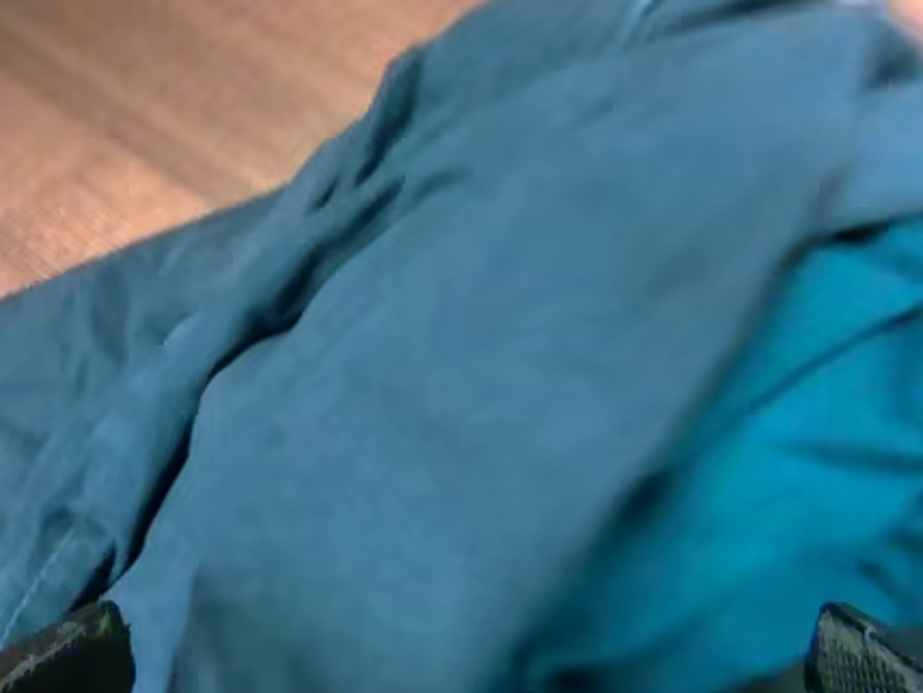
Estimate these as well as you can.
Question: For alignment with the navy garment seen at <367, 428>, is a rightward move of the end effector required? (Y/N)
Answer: N

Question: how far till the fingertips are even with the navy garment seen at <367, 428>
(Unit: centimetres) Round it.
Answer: About 6 centimetres along the axis.

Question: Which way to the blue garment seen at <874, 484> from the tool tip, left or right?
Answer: For the blue garment seen at <874, 484>, it's right.

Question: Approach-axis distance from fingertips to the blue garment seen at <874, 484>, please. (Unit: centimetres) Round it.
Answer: Close to 5 centimetres.

